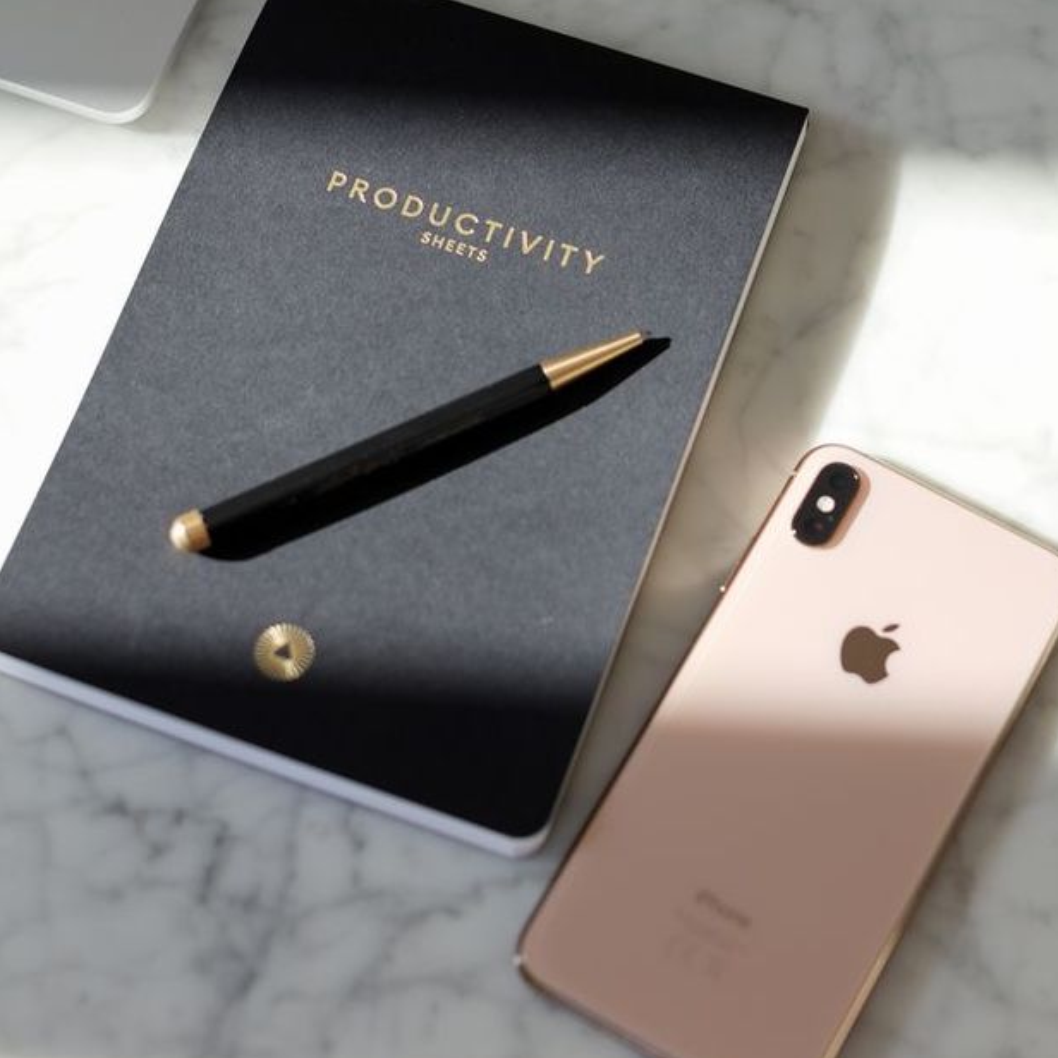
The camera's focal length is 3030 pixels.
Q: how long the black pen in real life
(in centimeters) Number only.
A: 13.3
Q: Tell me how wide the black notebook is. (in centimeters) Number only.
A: 14.8
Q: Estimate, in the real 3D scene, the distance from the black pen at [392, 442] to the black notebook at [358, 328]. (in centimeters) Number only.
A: 3.6
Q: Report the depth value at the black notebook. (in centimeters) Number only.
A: 80.3
